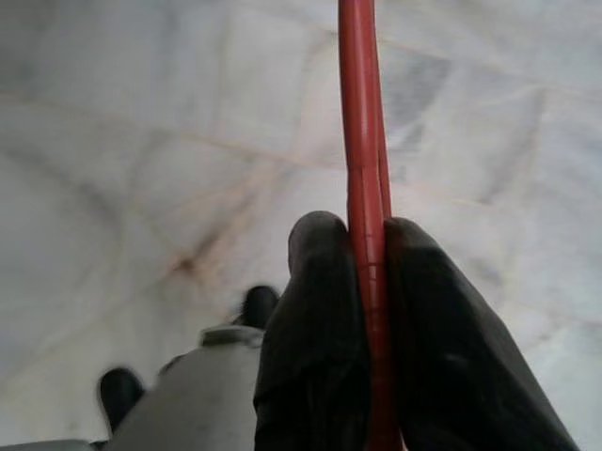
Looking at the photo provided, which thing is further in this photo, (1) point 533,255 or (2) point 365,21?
(1) point 533,255

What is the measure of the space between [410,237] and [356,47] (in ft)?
0.154

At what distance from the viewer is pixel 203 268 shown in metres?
0.608

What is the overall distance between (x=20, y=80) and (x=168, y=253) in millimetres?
617

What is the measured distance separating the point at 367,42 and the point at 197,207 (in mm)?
559

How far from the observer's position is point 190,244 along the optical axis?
61.0 centimetres

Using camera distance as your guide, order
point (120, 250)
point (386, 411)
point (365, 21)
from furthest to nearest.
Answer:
point (120, 250), point (365, 21), point (386, 411)

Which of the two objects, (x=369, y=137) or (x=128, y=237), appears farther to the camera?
(x=128, y=237)

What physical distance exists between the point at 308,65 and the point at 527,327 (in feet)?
1.892

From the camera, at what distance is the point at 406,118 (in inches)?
25.26

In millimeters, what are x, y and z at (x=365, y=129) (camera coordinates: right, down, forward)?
(14, -21, 85)

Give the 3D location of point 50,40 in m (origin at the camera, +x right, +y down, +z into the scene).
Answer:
(-0.581, -0.415, 0.857)

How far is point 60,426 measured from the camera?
0.593 meters

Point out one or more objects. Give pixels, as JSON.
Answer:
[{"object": "red hanger", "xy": [360, 142]}]

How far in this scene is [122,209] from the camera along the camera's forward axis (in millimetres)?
632

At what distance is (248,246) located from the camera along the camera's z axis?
0.611 metres

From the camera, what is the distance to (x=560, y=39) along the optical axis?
73.2 centimetres

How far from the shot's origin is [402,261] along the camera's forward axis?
7.1 centimetres
